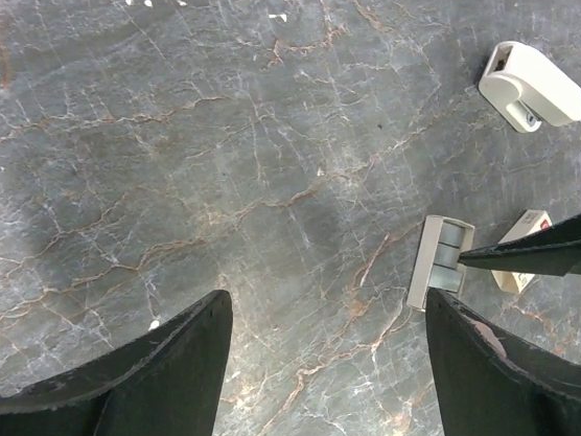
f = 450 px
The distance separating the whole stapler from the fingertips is 20 cm.
